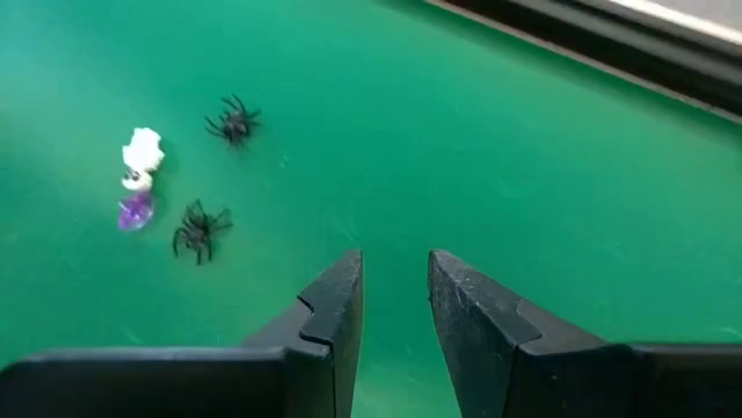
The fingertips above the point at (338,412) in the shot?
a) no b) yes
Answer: b
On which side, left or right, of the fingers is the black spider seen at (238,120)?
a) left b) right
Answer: a
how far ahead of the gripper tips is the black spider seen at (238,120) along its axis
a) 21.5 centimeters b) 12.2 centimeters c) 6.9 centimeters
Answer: b
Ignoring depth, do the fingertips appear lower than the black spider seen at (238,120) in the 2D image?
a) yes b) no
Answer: a
